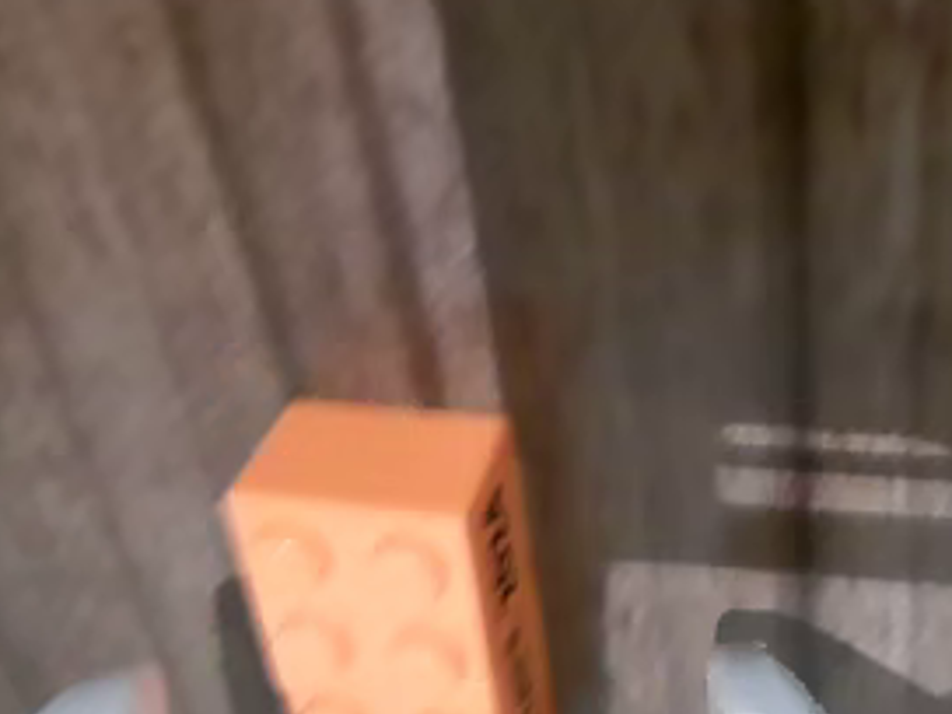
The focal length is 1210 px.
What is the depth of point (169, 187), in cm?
9.1
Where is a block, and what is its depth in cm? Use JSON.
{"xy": [397, 621], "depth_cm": 9.0}
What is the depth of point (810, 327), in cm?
8.0
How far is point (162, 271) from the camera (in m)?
0.10
